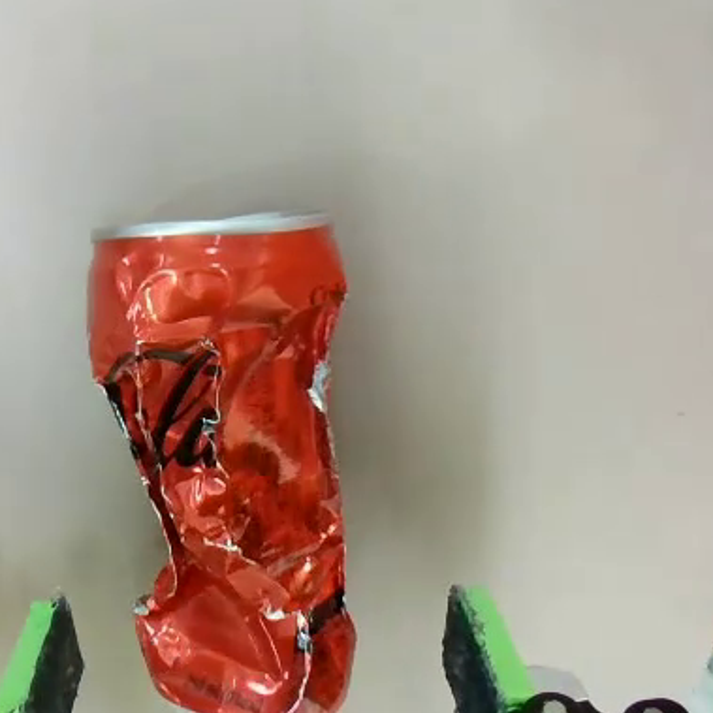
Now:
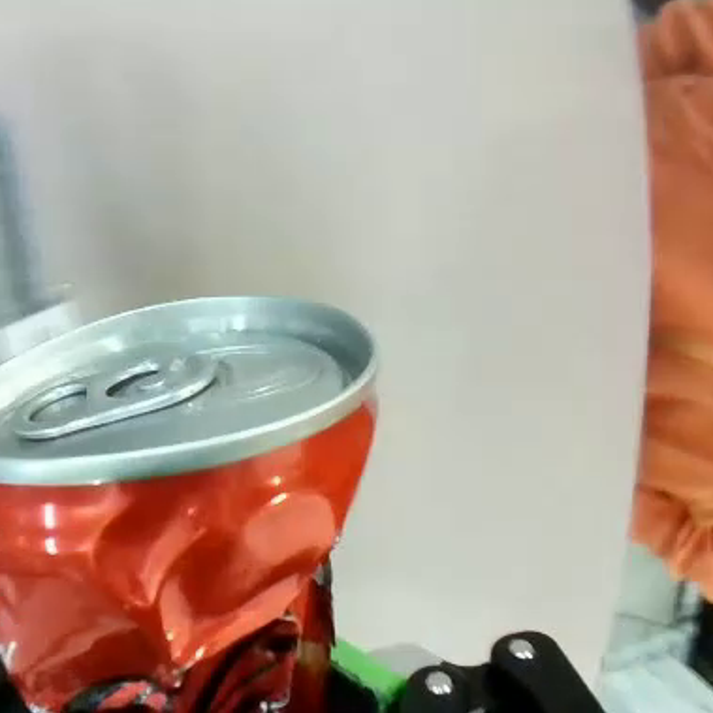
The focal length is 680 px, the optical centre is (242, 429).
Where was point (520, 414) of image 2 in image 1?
[568, 571]
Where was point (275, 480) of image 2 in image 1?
moved
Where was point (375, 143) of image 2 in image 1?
[289, 123]
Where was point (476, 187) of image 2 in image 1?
[492, 192]
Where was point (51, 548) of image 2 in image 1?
moved
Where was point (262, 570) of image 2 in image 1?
moved
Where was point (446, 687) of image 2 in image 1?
on the gripper
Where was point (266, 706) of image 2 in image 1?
moved
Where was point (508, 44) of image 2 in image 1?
out of view
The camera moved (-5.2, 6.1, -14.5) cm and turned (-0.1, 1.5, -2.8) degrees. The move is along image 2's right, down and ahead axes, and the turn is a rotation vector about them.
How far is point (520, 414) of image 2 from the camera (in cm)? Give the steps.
In image 1: (568, 571)
Lens distortion: too large to triangulate
Estimated depth ≈ 35.6 cm
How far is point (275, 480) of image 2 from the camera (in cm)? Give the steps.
In image 1: it moved, so can't triangulate
Estimated depth ≈ 8.8 cm
